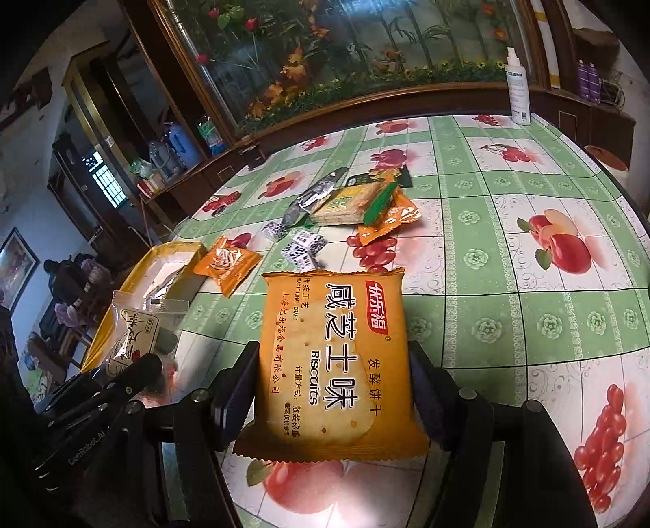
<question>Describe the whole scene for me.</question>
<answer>A table with a fruit-patterned checked tablecloth holds several small wrapped snacks, a yellow box and a white bottle. A black gripper reaches in from the bottom around one of the packets. Behind the table is a wood-framed panel with flowers and plants, and to the left is a room with a framed picture on the wall.</answer>
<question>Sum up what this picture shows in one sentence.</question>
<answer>A black gripper is positioned around a wrapped snack at a table scattered with other small packets.</answer>
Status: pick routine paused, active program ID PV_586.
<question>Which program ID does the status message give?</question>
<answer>The active program ID is PV_586.</answer>
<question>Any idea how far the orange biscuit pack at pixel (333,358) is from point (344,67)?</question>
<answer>Approximately 52.8 in</answer>
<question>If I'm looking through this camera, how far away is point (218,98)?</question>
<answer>Approximately 43.1 in</answer>
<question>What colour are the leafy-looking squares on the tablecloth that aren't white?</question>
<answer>Light green</answer>
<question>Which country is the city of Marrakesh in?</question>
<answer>Morocco</answer>
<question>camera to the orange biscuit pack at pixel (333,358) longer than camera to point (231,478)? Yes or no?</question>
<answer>No</answer>
